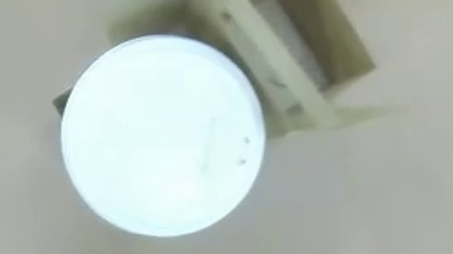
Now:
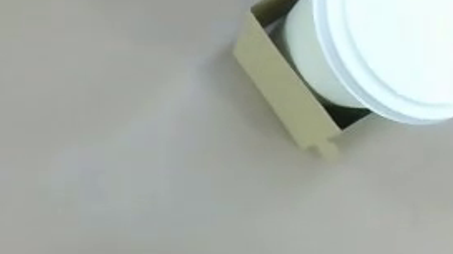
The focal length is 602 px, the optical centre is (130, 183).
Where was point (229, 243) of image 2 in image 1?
out of view
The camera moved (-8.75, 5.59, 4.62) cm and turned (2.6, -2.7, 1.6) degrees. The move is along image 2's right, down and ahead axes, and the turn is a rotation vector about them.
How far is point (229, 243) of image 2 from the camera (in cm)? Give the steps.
In image 1: out of view, so can't triangulate
Depth by eye ≈ 39.3 cm
